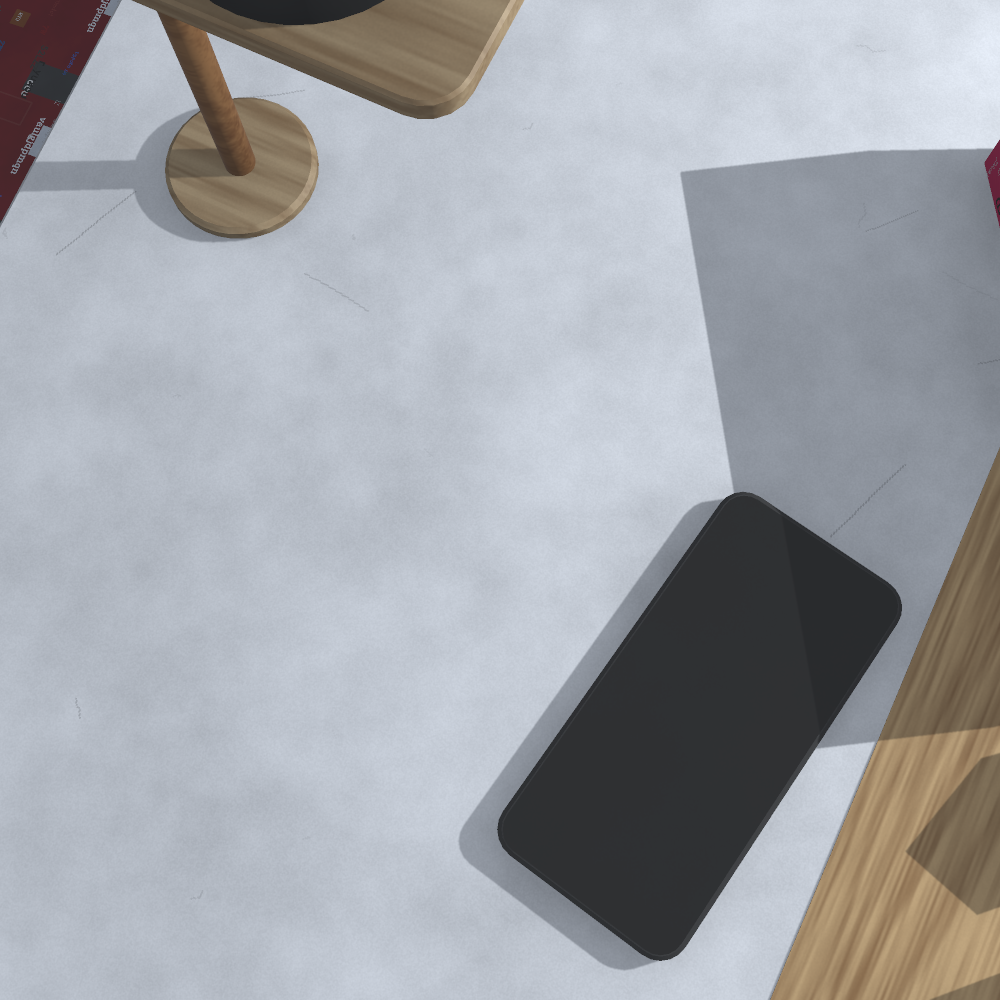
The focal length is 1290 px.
* **depth of the phone at (699, 724):** 0.460 m
* **point (339, 8) distance to camera:** 0.321 m
* **measured depth of point (456, 583):** 0.483 m
* **range to point (869, 573):** 0.473 m
* **point (109, 920) depth from viewpoint:** 0.454 m
* **more distant of point (224, 45) / point (628, 878):** point (224, 45)
* **point (685, 799) z distance from camera:** 0.453 m
* **distance from the phone at (699, 724) to point (456, 583):** 0.102 m
